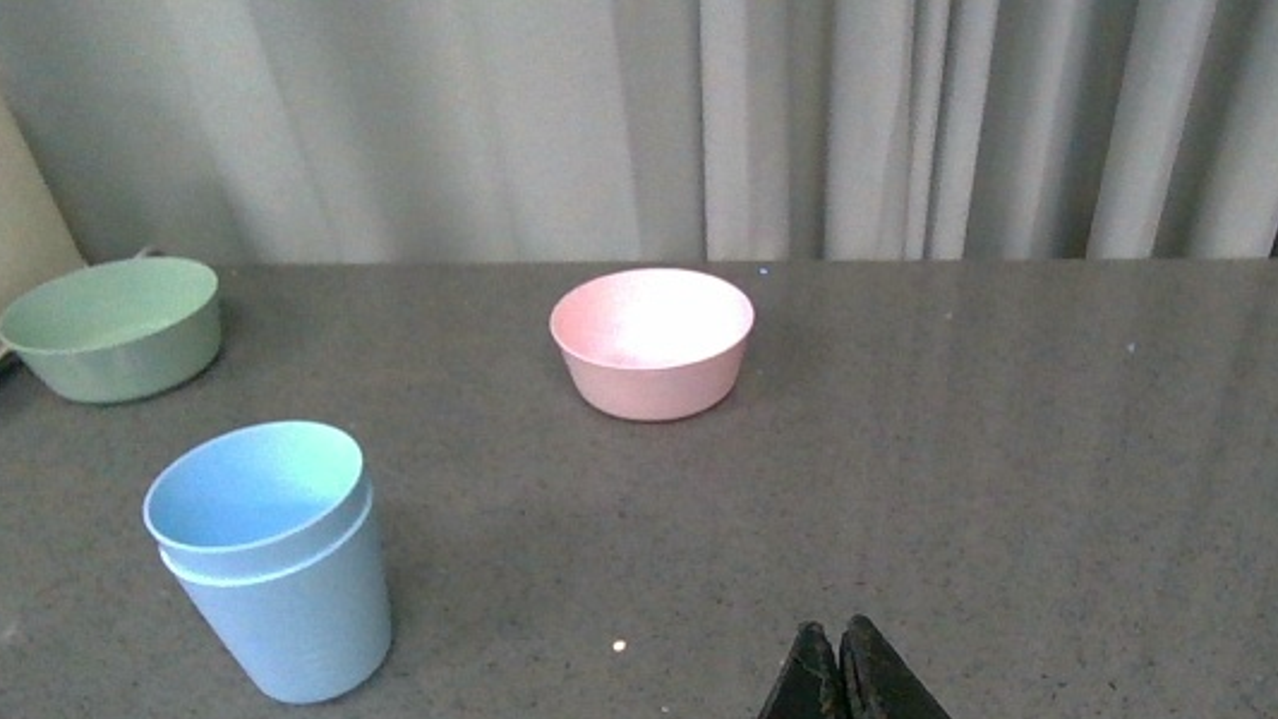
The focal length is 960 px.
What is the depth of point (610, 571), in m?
0.45
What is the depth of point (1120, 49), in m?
0.65
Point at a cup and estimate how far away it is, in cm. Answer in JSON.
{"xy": [231, 492], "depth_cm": 38.3}
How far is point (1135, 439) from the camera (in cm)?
53.4
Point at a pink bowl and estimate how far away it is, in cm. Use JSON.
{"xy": [650, 336], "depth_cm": 61.5}
